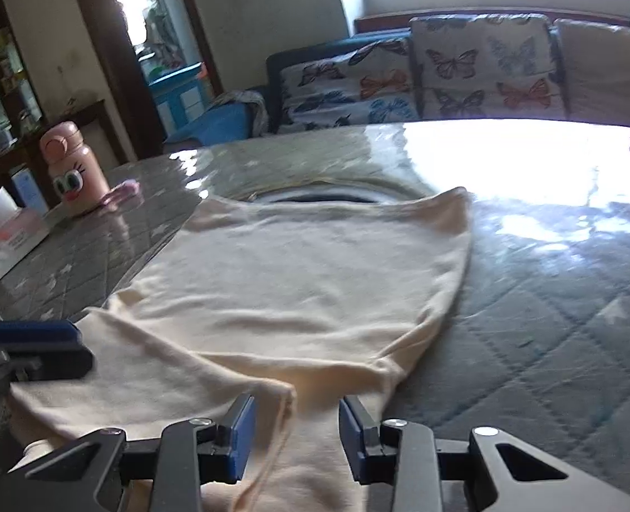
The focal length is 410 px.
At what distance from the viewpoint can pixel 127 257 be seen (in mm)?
413

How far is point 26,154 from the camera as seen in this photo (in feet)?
6.56

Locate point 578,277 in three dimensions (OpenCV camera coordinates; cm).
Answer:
(18.0, 1.0, 24.0)

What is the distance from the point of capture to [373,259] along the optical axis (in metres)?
0.31

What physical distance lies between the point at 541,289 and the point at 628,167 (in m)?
0.26

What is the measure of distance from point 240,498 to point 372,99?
171.1 cm

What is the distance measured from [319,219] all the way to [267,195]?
101mm

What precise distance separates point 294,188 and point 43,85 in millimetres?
3205

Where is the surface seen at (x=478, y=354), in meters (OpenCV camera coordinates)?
(0.091, 0.052, 0.210)

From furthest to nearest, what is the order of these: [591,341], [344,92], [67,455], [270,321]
1. [344,92]
2. [270,321]
3. [591,341]
4. [67,455]

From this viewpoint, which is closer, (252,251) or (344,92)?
(252,251)

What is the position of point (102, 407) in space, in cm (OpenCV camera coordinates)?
(-13.1, 9.1, 21.8)

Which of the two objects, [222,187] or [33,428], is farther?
[222,187]

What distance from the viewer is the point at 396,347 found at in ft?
0.69

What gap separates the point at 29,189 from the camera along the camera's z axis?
12.225 ft

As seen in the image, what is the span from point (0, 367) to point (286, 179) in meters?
0.38

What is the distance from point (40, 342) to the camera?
7.07 inches

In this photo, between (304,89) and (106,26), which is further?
(106,26)

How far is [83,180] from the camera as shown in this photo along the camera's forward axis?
573 millimetres

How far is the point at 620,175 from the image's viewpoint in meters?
0.34

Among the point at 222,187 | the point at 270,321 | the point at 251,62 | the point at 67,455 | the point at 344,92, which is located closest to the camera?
the point at 67,455

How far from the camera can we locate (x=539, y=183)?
35.6cm

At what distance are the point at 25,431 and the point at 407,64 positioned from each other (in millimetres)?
1808
